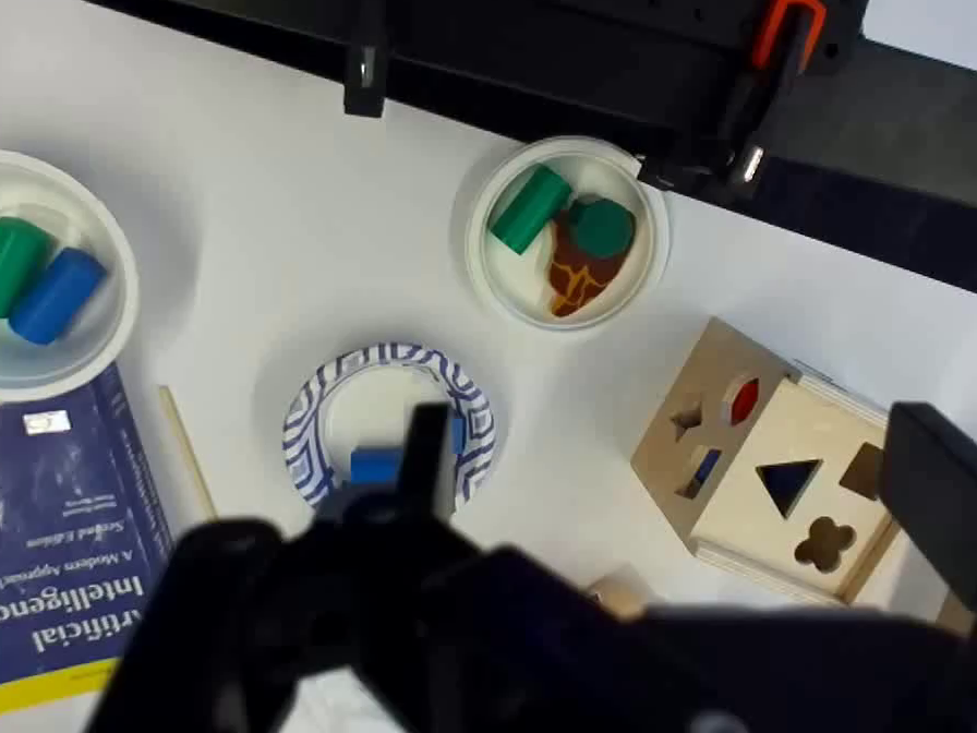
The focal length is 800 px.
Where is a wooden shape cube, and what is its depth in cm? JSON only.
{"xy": [780, 481], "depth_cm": 54.2}
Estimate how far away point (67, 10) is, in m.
0.503
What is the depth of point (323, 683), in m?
0.671
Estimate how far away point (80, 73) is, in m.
0.514
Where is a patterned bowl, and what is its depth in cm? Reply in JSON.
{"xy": [300, 428], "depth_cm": 57.7}
